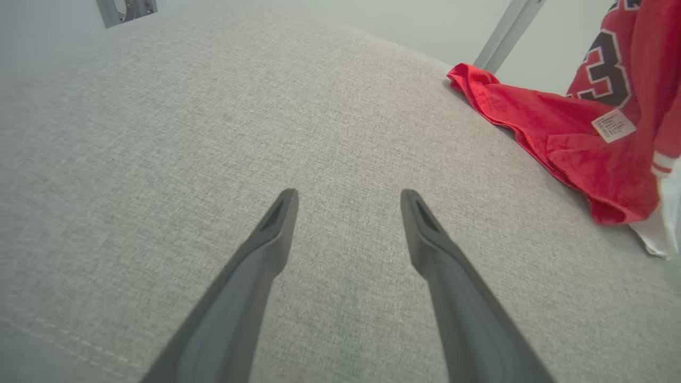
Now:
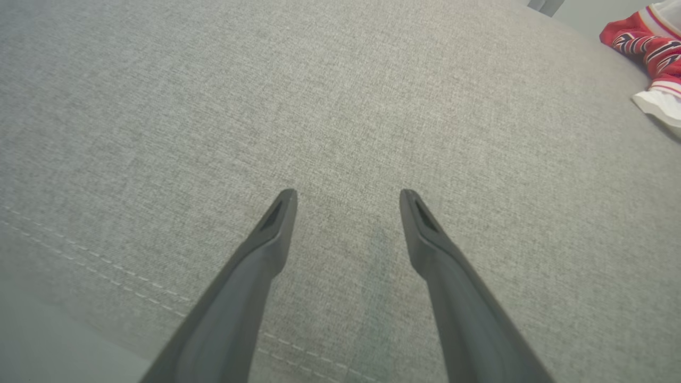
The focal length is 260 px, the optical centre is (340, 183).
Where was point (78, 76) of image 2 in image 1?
[54, 160]
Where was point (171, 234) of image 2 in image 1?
[137, 309]
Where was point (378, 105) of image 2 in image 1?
[329, 177]
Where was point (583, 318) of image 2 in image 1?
hidden
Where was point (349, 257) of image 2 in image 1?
[302, 320]
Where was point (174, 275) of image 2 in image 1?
[139, 349]
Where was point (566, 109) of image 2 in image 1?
[492, 169]
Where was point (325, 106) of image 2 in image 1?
[282, 180]
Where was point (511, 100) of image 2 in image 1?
[444, 165]
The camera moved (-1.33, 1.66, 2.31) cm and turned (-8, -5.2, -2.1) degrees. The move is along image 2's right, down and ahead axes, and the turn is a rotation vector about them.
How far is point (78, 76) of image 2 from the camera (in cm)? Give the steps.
In image 1: (54, 160)
Lens distortion: too large to triangulate
Estimated depth ≈ 13.2 cm
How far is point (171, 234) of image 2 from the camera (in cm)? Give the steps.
In image 1: (137, 309)
Lens distortion: too large to triangulate
Estimated depth ≈ 11.1 cm
